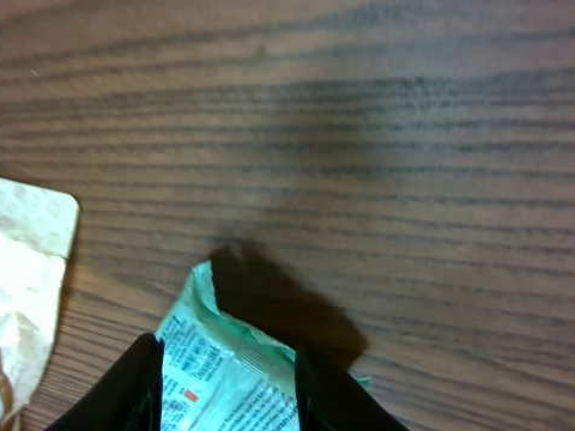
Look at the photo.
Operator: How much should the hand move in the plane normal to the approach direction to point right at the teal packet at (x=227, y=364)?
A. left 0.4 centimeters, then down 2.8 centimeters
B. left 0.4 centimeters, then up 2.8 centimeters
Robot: A
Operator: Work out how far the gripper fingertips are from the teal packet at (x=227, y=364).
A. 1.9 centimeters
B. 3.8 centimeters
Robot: B
